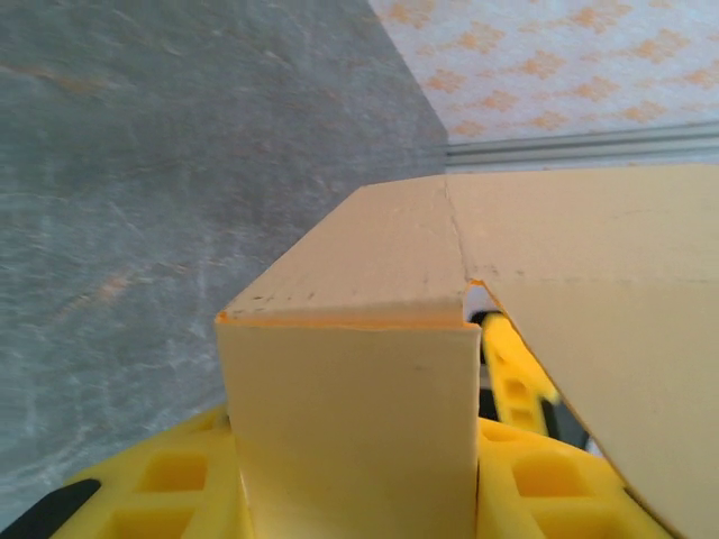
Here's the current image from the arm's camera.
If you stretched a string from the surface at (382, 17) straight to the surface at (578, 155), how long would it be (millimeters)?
400 mm
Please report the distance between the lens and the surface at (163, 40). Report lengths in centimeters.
25.0 cm
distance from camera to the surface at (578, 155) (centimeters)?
70.6 cm
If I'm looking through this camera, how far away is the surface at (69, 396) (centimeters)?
21.3 cm
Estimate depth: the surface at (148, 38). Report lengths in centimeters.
24.2 cm
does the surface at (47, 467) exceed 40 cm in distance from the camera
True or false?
false
